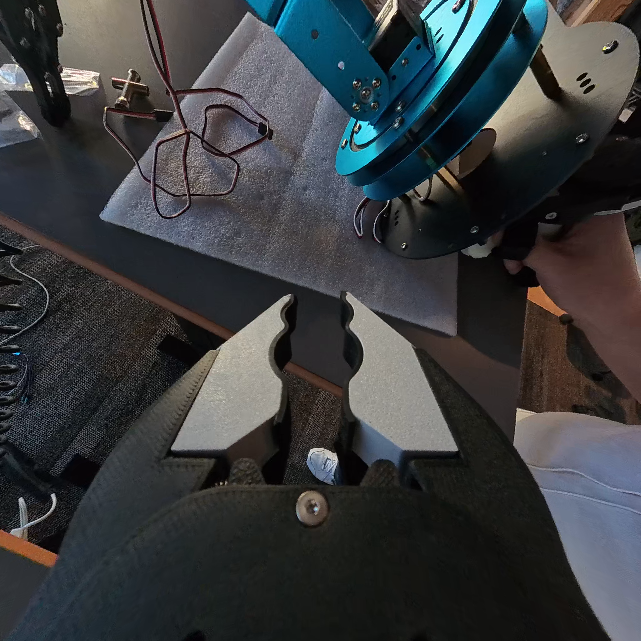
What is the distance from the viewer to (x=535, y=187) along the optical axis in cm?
13.7

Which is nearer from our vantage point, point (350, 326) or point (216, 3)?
point (350, 326)

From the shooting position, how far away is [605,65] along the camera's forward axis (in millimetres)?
132

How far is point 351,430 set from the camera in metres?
0.072

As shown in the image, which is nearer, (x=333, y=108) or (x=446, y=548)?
(x=446, y=548)

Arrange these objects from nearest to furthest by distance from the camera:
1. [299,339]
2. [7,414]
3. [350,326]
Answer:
[350,326], [299,339], [7,414]

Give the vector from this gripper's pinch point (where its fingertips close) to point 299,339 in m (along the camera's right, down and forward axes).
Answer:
(-0.015, 0.028, 0.040)

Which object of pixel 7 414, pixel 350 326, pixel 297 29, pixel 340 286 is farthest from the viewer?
pixel 7 414

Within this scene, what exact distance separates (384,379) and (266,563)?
0.053 m

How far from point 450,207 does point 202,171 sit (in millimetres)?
192

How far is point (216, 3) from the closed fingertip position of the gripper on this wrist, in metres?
0.391

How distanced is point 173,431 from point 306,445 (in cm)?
119.3

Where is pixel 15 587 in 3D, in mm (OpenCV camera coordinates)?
(-396, 346, 349)

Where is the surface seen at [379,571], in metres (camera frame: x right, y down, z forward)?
(0.009, 0.040, 0.043)

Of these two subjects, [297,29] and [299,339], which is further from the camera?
[299,339]

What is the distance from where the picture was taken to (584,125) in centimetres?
12.8

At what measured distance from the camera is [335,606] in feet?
0.129

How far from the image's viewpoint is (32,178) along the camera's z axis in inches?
7.21

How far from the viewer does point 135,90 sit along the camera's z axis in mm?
227

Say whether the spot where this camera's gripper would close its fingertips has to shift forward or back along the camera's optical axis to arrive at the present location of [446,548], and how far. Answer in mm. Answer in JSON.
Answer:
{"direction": "back", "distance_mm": 108}

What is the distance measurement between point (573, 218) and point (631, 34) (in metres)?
0.086

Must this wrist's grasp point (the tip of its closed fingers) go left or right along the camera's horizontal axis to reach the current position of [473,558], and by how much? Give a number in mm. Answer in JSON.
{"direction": "right", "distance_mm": 26}

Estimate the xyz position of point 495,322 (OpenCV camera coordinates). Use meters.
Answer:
(0.159, 0.002, 0.244)

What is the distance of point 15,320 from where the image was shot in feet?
3.357

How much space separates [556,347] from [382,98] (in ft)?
7.060

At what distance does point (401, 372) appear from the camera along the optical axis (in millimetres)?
85

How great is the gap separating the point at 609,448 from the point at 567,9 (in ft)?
19.166
